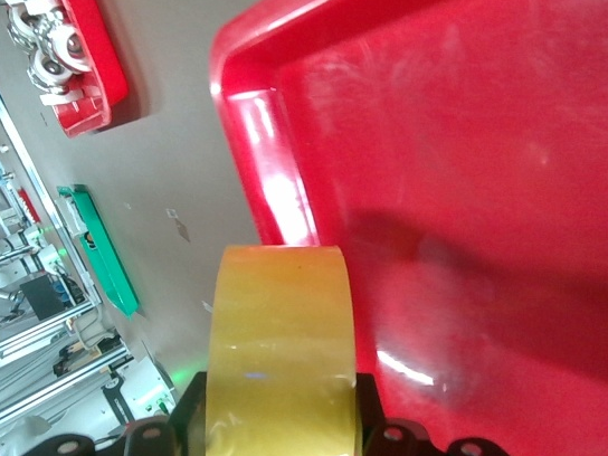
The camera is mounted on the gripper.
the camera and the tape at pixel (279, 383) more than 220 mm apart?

no

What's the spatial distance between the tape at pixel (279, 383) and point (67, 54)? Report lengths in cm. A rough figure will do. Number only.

42

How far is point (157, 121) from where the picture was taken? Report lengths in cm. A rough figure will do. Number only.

43

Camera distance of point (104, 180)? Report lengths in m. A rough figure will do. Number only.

0.74

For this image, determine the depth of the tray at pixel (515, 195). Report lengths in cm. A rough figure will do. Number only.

16

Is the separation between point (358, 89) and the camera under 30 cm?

yes

